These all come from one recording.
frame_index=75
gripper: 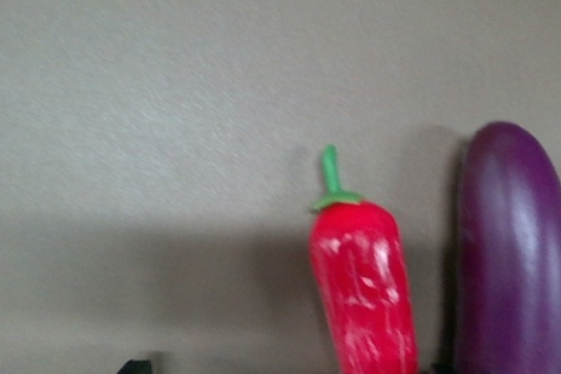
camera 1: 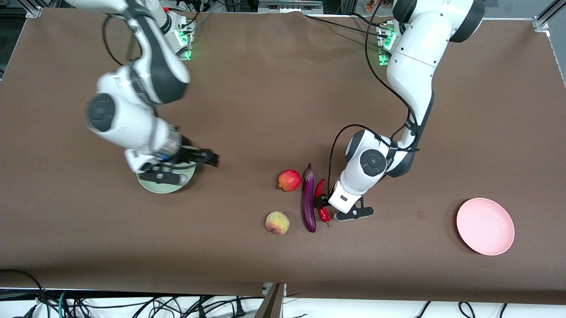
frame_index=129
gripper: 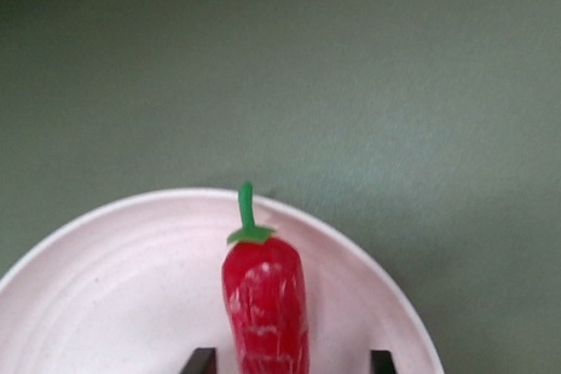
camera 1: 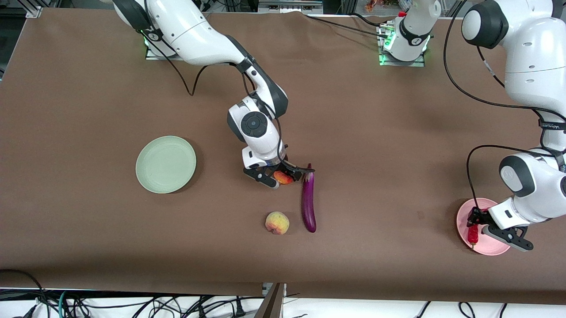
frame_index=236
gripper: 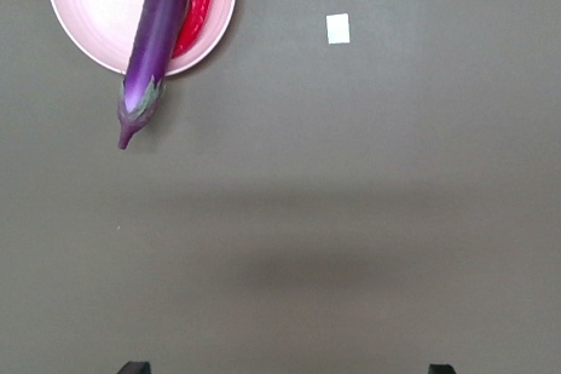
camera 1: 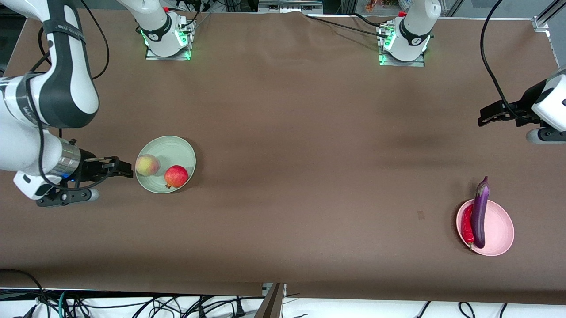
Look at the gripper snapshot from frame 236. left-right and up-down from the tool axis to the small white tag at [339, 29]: Right: 0.029 m, up: 0.214 m
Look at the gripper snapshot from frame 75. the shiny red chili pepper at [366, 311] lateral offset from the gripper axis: Right: 0.024 m
